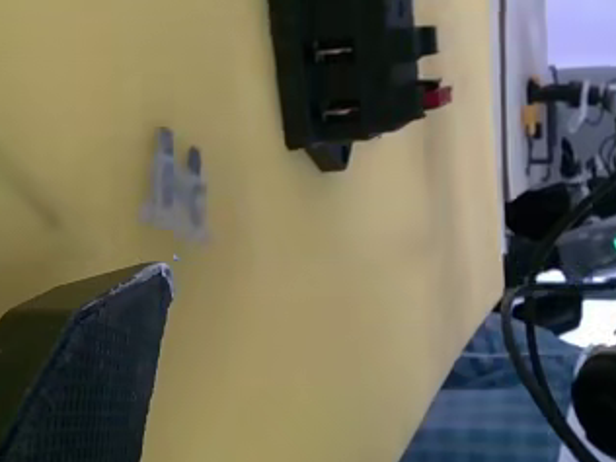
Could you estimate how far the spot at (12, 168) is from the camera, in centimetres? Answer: 10 cm
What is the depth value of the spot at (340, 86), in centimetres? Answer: 19 cm
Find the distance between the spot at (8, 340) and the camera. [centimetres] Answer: 7 cm
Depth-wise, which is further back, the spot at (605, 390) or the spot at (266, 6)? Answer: The spot at (605, 390)
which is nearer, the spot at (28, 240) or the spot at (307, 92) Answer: The spot at (28, 240)
